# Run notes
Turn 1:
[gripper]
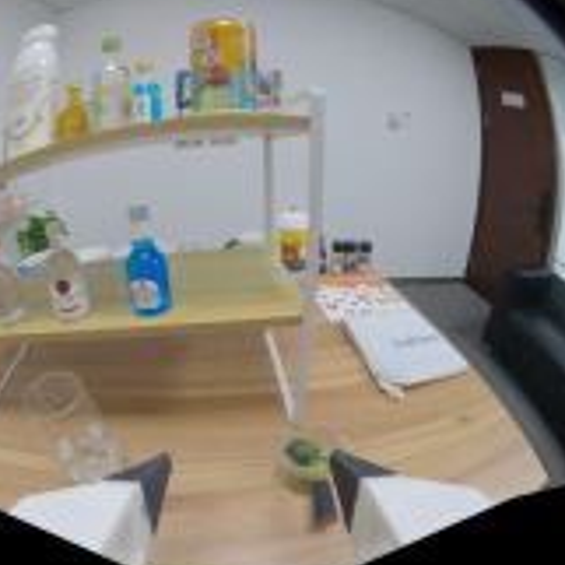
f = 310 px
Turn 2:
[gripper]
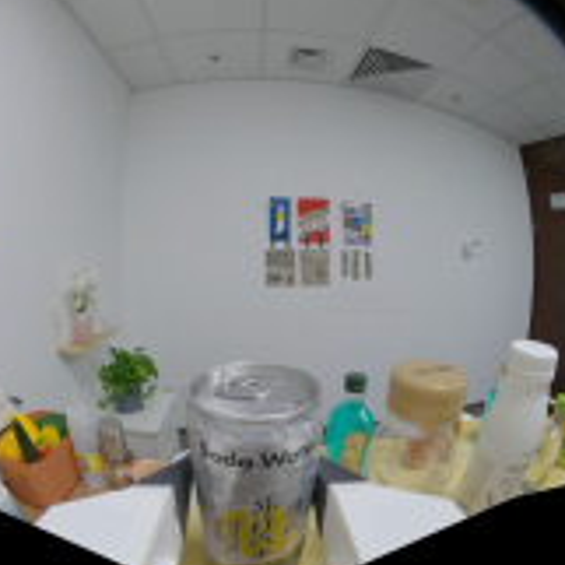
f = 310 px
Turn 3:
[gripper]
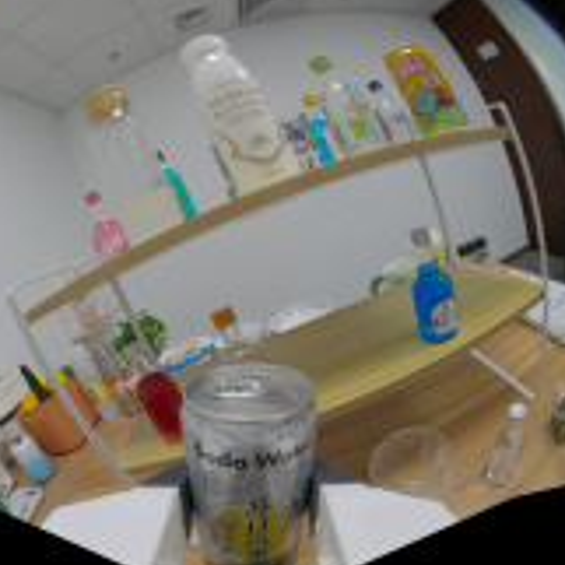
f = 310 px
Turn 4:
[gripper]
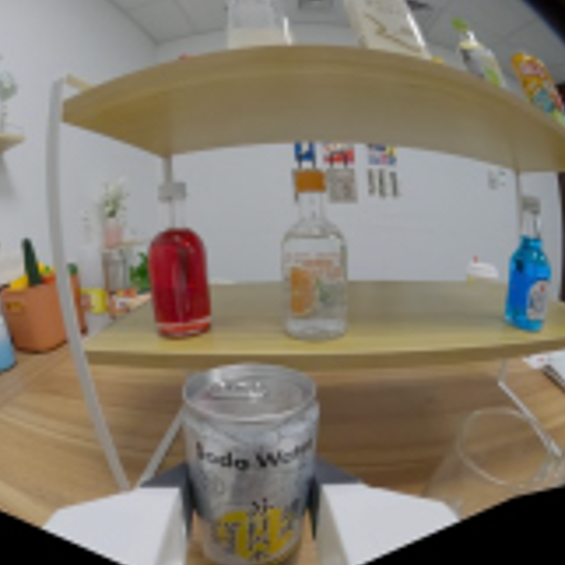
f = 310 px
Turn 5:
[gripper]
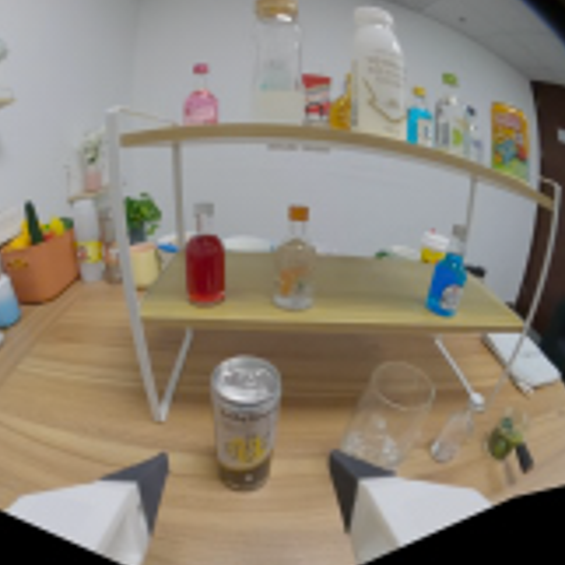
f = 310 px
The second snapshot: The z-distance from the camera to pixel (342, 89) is 189 cm.
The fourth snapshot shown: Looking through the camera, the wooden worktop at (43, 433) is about 26 cm away.
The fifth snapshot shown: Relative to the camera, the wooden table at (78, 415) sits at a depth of 31 cm.
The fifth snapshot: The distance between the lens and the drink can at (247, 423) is 21 cm.
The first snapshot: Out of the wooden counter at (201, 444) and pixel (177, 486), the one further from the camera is the wooden counter at (201, 444).
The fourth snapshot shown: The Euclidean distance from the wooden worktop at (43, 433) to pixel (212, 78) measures 42 cm.
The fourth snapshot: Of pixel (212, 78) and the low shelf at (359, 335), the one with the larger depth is the low shelf at (359, 335).
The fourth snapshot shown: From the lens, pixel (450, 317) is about 21 cm away.
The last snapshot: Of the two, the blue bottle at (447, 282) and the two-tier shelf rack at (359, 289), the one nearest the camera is the blue bottle.
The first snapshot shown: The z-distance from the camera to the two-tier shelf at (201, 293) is 31 cm.
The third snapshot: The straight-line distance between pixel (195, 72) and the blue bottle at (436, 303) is 27 cm.
